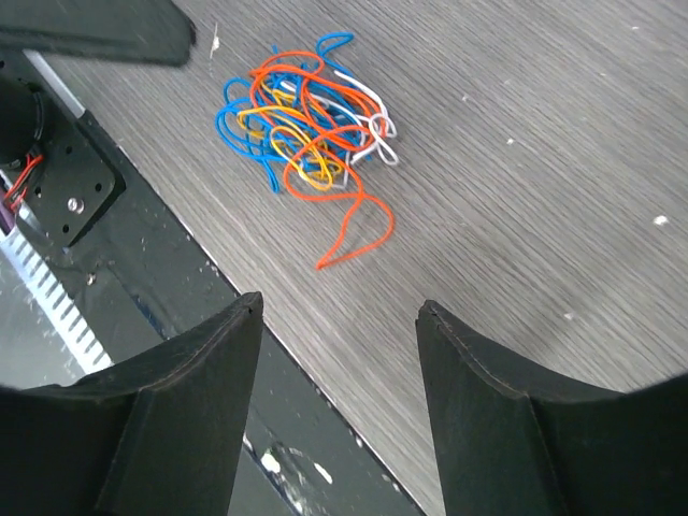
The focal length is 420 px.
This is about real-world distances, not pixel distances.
**Question:** Can you measure point (496, 243) to point (333, 331)?
**Answer:** approximately 10.3 centimetres

**Question:** Can you measure point (241, 316) to point (19, 142)?
**Answer:** approximately 27.7 centimetres

**Question:** Can you measure point (520, 489) to point (398, 491)?
**Answer:** approximately 18.9 centimetres

**Question:** Can you tell how far point (254, 309) is from the camera?
**Answer:** approximately 13.4 centimetres

